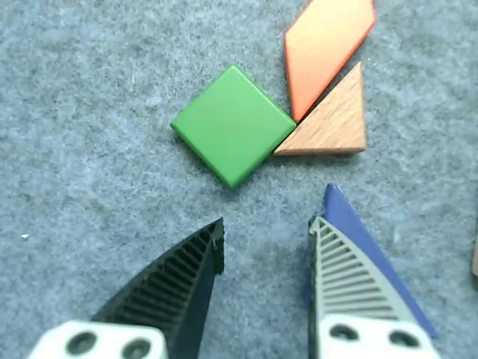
If this photo were printed on clear film and viewed from the front, would the tan triangle @ (332, 129) be on the right or left of the green square? right
If the arm must grab whichever item is horizontally nearer the left edge of the image, which does it take, the green square or the tan triangle @ (332, 129)? the green square
